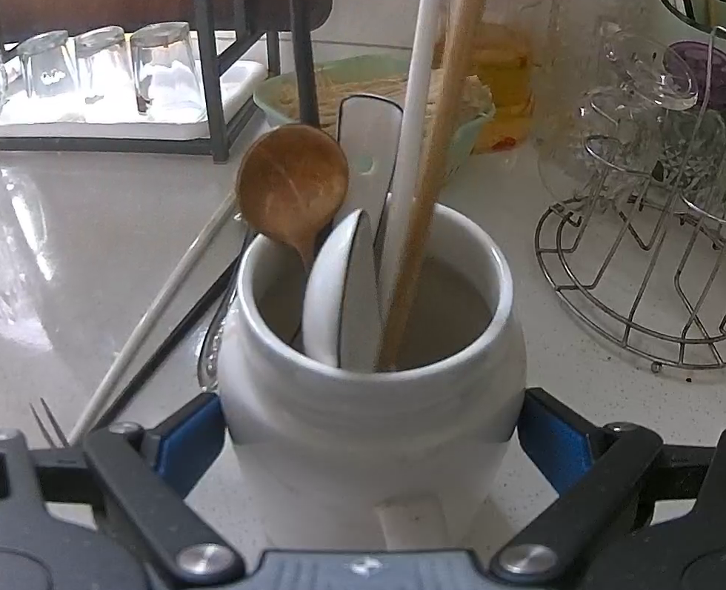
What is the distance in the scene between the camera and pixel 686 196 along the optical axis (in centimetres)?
31.4

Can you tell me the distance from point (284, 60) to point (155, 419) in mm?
403

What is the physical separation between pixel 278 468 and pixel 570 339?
21.6cm

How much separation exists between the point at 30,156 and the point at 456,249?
0.45 m

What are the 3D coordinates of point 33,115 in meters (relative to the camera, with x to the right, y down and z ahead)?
(-0.328, -0.174, 0.450)

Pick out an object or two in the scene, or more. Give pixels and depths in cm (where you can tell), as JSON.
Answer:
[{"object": "white ceramic jar", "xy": [372, 405], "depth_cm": 10.0}, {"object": "wire glass rack", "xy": [664, 227]}, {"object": "white chopstick", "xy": [147, 320], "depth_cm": 28.3}, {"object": "wooden chopstick", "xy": [457, 56]}, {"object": "white ceramic spoon", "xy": [342, 293], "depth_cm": 10.5}, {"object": "fork", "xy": [53, 423], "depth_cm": 23.5}]

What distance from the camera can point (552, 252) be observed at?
334mm

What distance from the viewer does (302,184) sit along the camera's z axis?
4.71 inches

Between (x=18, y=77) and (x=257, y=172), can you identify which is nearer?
(x=257, y=172)

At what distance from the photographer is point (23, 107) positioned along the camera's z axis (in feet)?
1.49

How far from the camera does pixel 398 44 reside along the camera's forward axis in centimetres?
48.5

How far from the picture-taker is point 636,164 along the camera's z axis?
29.2cm

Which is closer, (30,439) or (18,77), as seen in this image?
(30,439)

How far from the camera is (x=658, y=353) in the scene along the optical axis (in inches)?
10.80

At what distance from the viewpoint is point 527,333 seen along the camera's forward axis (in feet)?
0.94

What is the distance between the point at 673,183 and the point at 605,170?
51 millimetres

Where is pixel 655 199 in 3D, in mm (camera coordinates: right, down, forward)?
(202, -64, 335)

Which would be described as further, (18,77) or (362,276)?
(18,77)
